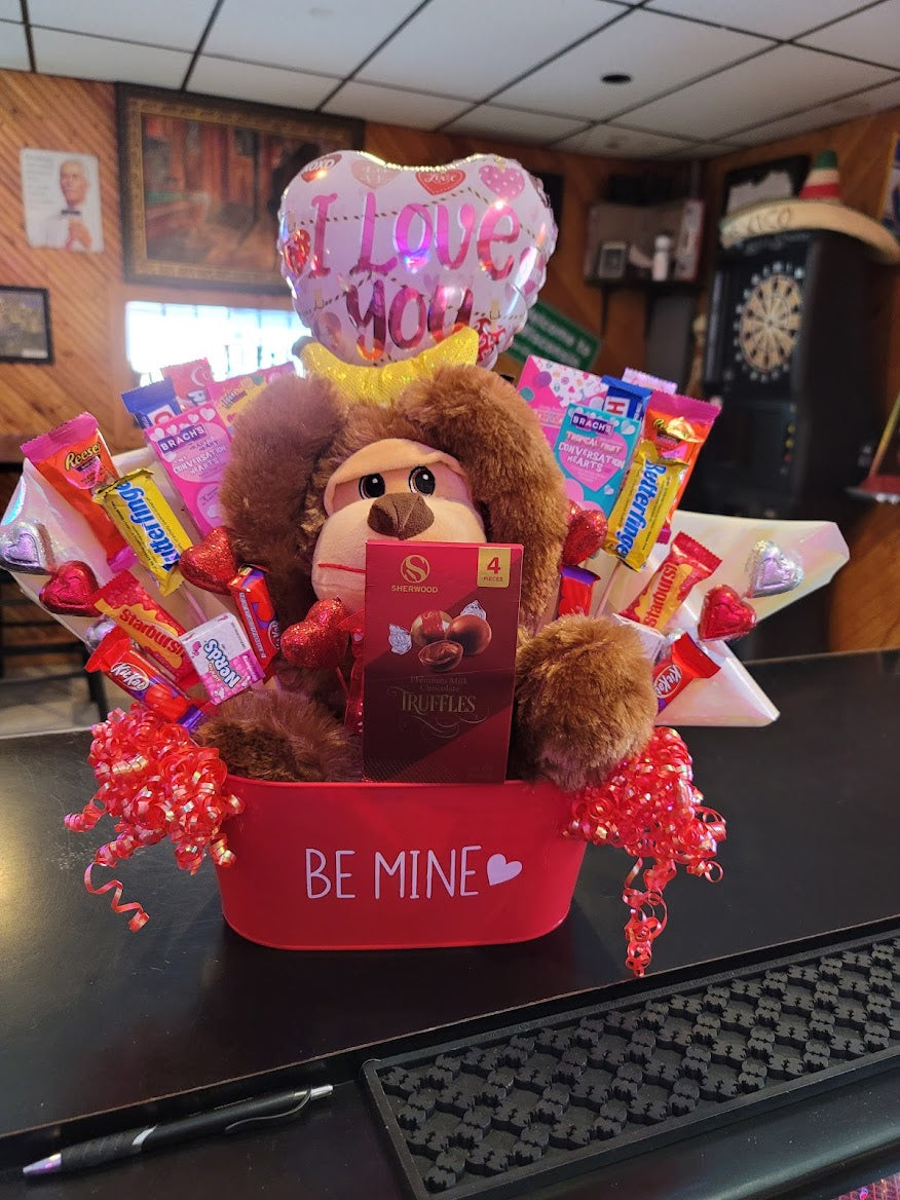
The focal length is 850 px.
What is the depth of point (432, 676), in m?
0.501
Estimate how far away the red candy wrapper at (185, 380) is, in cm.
66.4
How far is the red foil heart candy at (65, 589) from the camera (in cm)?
56.8
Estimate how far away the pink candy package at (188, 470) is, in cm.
63.0
